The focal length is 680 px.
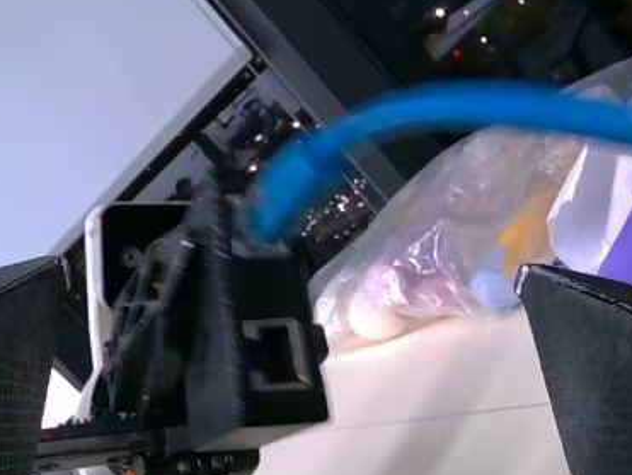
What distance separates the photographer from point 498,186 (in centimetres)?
59.5

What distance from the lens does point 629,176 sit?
357 millimetres

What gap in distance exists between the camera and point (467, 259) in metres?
0.533

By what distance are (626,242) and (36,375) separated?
0.314m

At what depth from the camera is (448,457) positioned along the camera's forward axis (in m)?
0.419

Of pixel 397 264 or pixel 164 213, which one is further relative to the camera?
pixel 397 264

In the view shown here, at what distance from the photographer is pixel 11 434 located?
0.076 m

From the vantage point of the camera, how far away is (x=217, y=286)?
0.429 ft

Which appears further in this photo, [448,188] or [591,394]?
[448,188]

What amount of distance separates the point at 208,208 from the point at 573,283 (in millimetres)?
72

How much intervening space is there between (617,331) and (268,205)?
0.213ft

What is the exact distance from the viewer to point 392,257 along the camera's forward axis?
58.8 cm

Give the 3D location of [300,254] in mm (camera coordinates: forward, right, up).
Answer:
(134, -3, -3)

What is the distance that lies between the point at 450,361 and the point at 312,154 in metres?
0.425

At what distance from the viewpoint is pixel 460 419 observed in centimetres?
44.3

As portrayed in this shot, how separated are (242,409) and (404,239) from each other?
488mm

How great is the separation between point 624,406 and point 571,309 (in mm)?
15

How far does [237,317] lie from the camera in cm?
12.6

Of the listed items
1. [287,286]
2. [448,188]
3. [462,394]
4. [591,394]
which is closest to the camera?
[591,394]

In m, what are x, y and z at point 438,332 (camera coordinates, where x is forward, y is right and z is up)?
(0.563, 0.099, -0.078)

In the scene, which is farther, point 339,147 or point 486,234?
point 486,234

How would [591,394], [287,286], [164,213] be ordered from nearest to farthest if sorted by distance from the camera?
[591,394], [287,286], [164,213]

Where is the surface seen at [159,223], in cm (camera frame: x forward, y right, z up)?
(23.7, -5.6, 0.5)
